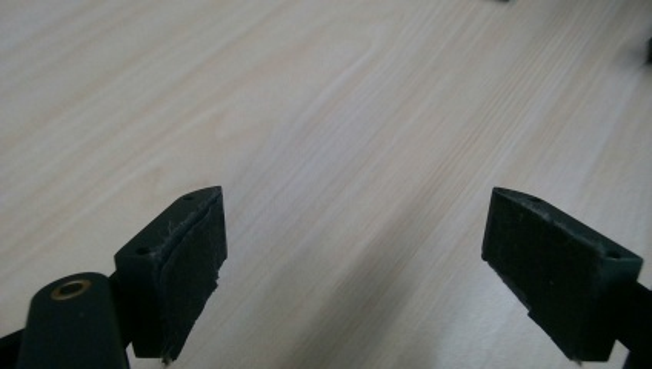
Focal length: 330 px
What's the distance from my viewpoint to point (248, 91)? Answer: The camera is 16.8 cm from point (248, 91).
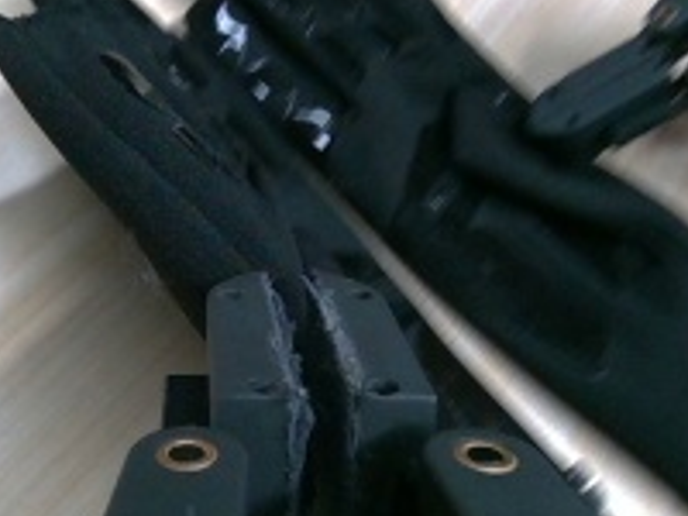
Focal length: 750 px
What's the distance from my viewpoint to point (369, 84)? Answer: The camera is 22.4 cm from point (369, 84).
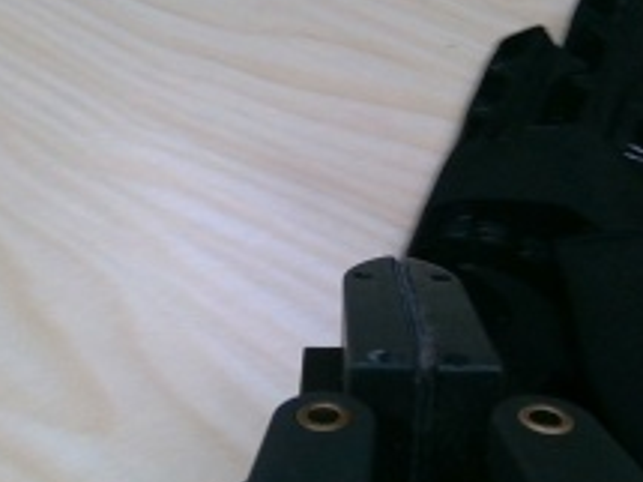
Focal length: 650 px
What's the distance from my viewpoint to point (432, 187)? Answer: The camera is 17.2 cm from point (432, 187).
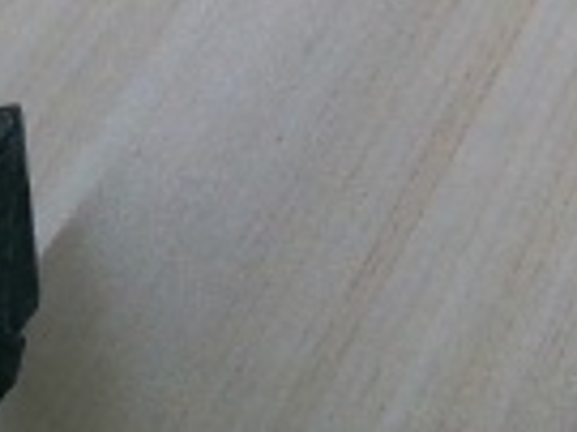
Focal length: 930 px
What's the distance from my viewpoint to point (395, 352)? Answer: The camera is 10.2 cm from point (395, 352).
